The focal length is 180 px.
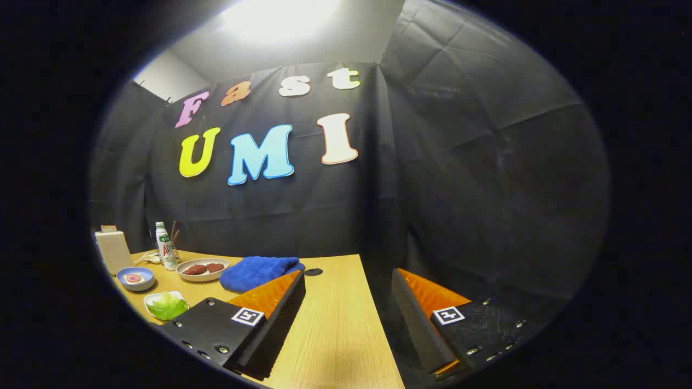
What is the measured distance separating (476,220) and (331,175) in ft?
1.598

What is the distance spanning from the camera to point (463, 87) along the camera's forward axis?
355 millimetres

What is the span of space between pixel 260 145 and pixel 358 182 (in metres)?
0.395

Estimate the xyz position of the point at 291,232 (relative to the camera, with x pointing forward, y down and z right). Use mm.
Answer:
(572, 148, -186)

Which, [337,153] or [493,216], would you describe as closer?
[493,216]

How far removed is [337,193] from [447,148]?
39.8 cm

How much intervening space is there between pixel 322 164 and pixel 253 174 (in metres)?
0.253

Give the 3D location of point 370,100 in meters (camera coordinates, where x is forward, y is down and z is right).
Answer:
(0.537, -0.386, 0.084)

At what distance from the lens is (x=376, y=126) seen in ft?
1.860

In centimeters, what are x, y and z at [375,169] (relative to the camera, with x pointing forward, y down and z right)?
(59.0, -9.9, 10.0)

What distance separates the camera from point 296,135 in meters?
0.580

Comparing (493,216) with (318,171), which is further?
(318,171)

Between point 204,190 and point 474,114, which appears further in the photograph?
point 204,190

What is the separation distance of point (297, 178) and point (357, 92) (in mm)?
419

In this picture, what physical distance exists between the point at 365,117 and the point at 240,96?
581mm

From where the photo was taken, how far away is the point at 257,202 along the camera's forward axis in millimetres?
574

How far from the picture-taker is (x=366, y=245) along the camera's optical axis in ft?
1.990

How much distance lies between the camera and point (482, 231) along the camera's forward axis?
38.5 cm

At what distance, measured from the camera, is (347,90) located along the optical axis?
0.550 meters

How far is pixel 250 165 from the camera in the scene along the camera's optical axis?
0.564 m

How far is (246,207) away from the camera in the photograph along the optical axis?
57.0 centimetres
